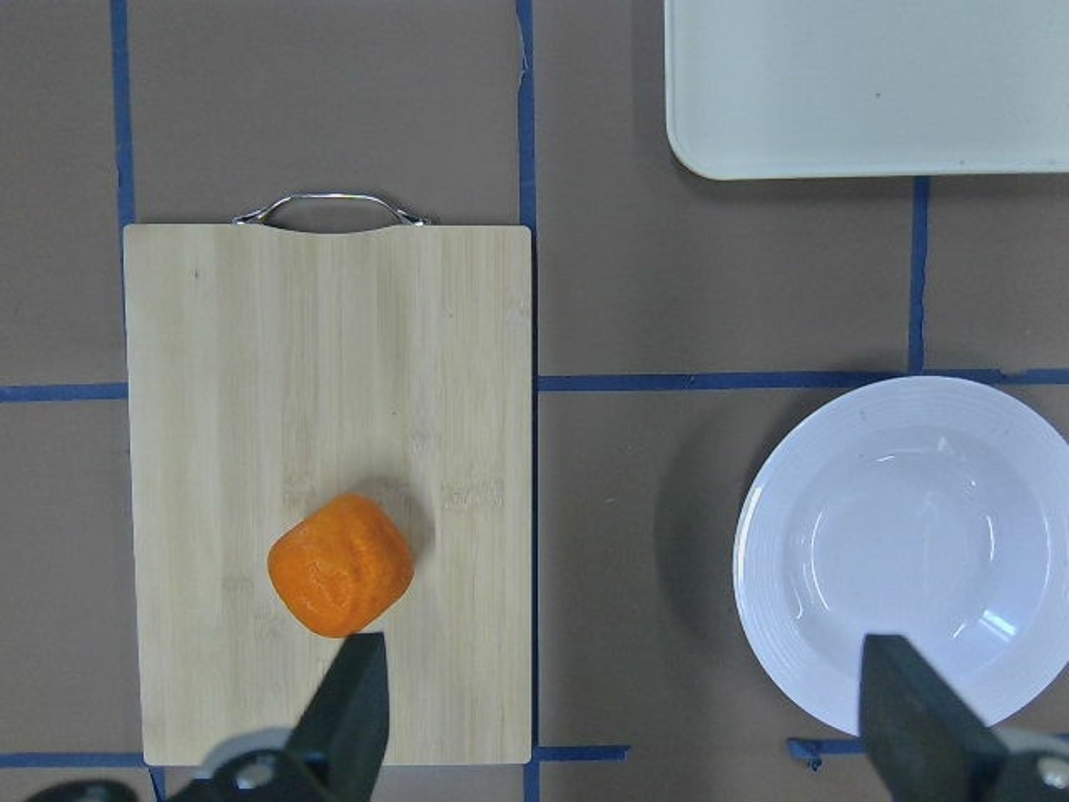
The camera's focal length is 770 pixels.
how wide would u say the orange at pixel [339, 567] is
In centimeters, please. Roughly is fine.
~7 centimeters
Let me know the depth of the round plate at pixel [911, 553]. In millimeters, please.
~486 millimeters
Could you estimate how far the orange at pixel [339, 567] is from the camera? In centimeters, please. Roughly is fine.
~42 centimeters
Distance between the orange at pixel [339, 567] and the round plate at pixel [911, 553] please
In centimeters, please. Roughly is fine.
~35 centimeters
